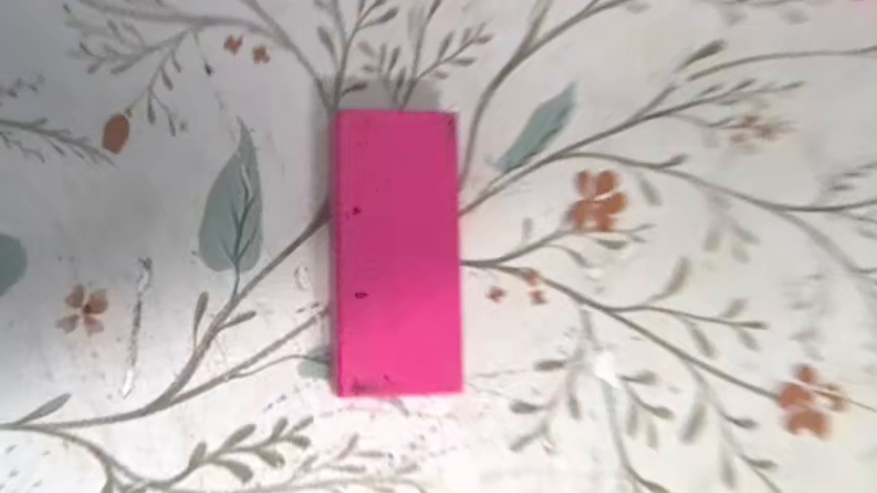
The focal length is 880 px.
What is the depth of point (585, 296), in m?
0.217
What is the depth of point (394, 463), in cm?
20.4
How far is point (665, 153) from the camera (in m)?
0.224
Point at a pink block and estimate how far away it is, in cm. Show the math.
Pixel: (400, 283)
Opposite edges: (334, 254), (459, 251)
Span in the image = √((459 - 334)² + (254 - 251)²) = 125 px
Physical span ≈ 2.8 cm
Depth = focal length × physical span / span in the image = 880 × 2.8 / 125 = 19.7 cm
